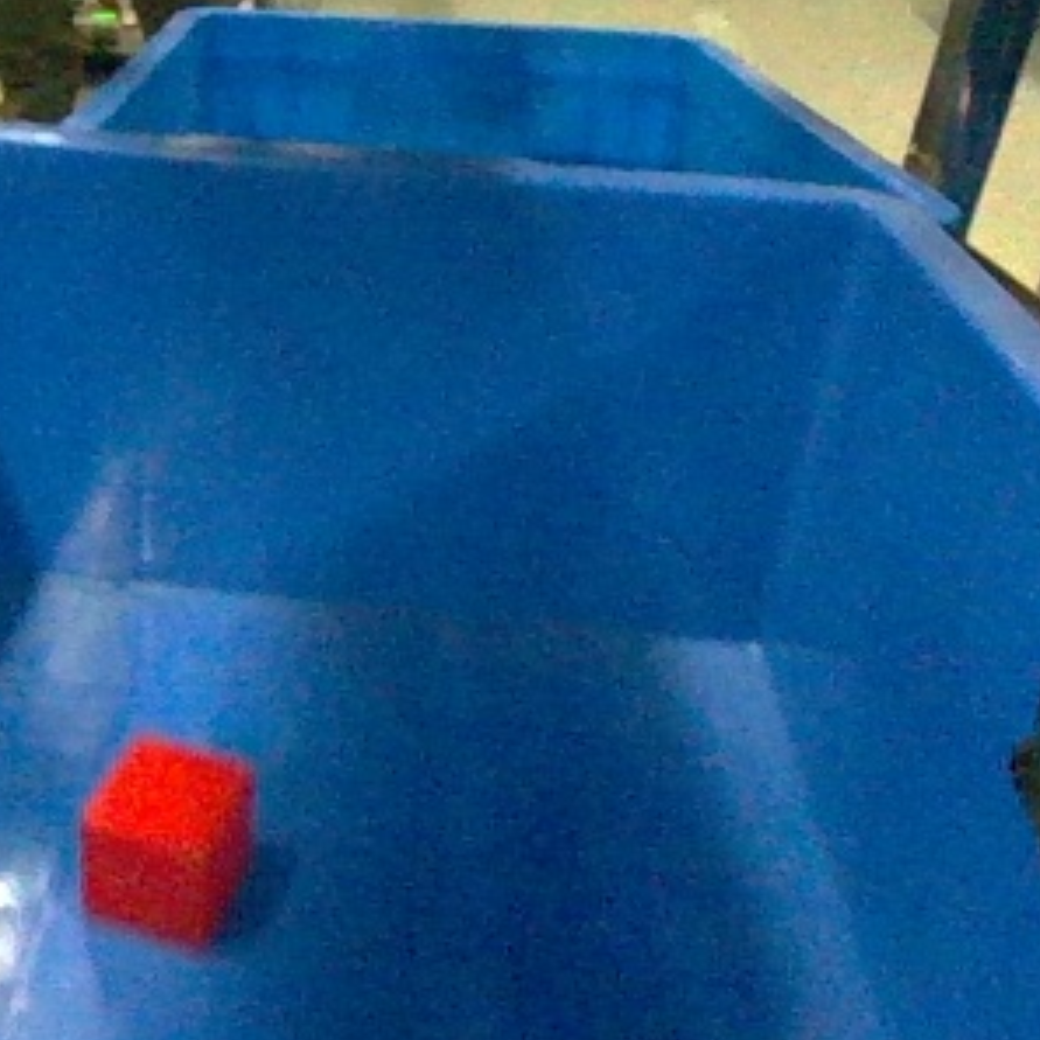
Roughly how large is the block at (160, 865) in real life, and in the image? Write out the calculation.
True size ≈ 4.9 cm
Edges: (144, 932), (189, 749)
Apparent size = √((189 - 144)² + (932 - 749)²) = 188 px
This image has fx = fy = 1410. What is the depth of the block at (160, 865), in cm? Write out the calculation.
Distance = focal length · true size / apparent size = 1410 · 4.9 / 188 = 36.8 cm
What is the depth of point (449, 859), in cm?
41.0
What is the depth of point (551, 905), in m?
0.395
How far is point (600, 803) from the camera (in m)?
0.433
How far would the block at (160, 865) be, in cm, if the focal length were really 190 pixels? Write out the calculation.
Distance = focal length · true size / apparent size = 190 · 4.9 / 188 = 5.0 cm
